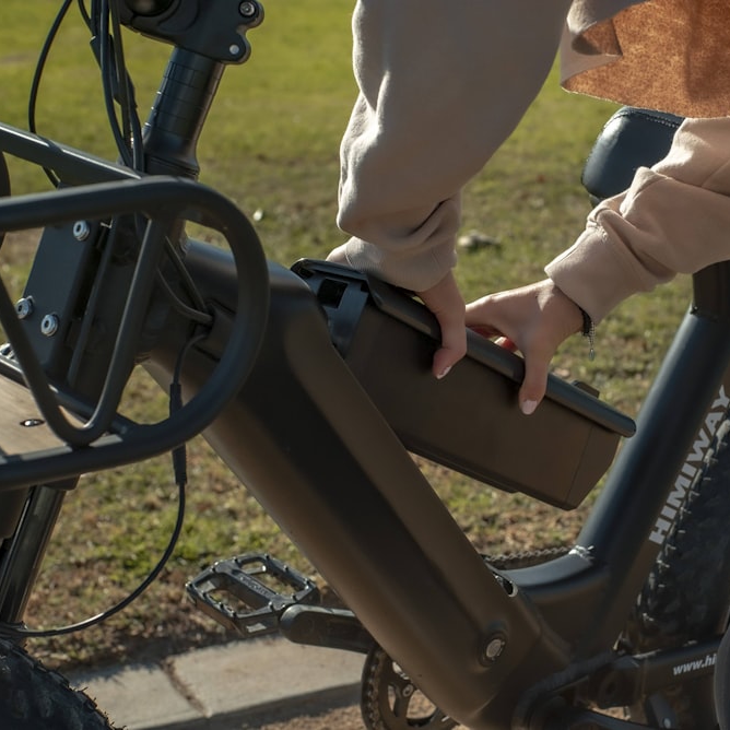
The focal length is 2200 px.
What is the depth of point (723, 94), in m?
1.810
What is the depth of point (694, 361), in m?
2.183
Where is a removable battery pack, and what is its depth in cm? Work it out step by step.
Pixel: (467, 393)
Edges: (293, 269), (598, 479)
Apparent span = √((598 - 293)² + (479 - 269)²) = 370 px
Actual span ≈ 32.7 cm
Distance from the camera = focal length × actual span / apparent span = 2200 × 32.7 / 370 = 194.4 cm
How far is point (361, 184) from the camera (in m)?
1.652
